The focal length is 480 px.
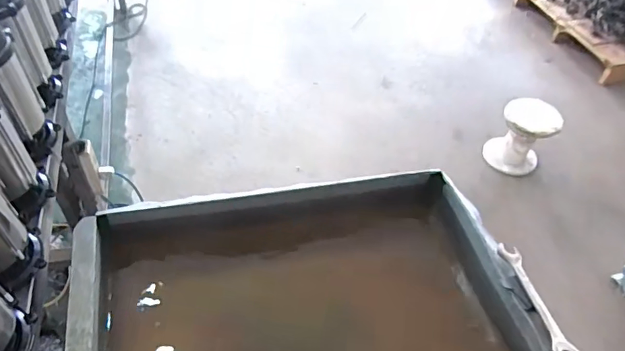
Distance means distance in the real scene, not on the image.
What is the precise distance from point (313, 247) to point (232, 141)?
47.48 inches

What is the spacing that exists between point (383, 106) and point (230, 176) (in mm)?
819

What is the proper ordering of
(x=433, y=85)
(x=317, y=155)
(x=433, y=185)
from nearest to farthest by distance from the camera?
1. (x=433, y=185)
2. (x=317, y=155)
3. (x=433, y=85)

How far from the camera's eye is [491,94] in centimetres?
270.5

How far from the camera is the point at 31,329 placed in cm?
68.7

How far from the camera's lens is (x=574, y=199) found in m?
2.19

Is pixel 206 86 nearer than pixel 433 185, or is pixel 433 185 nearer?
pixel 433 185

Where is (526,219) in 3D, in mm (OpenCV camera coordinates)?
(812, 180, 1985)

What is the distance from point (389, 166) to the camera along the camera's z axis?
6.517ft

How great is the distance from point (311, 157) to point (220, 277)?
3.919 ft

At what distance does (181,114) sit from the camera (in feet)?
7.39

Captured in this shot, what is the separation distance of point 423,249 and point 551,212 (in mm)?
1365

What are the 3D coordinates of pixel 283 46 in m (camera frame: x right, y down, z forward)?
(-0.178, -0.716, 2.743)

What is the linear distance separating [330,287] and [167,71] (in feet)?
5.83

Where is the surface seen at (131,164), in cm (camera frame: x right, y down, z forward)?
(-81.2, -5.0, 204.4)

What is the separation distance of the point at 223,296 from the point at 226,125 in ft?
4.59

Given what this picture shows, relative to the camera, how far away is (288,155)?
213.2cm

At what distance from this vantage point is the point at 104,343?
2.608 feet

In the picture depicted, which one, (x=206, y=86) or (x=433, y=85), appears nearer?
(x=206, y=86)

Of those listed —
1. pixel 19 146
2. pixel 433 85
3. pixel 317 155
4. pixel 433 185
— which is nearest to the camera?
pixel 19 146

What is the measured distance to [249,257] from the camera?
100.7cm

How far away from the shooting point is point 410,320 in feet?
3.51

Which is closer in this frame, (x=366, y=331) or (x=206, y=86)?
(x=366, y=331)
